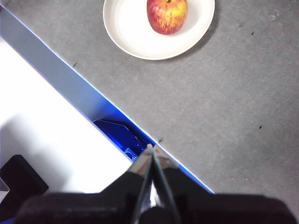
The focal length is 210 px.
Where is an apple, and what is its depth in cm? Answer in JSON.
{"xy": [167, 15], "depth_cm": 33.1}
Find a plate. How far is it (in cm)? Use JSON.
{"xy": [135, 28], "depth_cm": 40.1}
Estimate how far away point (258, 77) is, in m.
0.36
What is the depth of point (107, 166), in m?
0.35
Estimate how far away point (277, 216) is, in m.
0.05
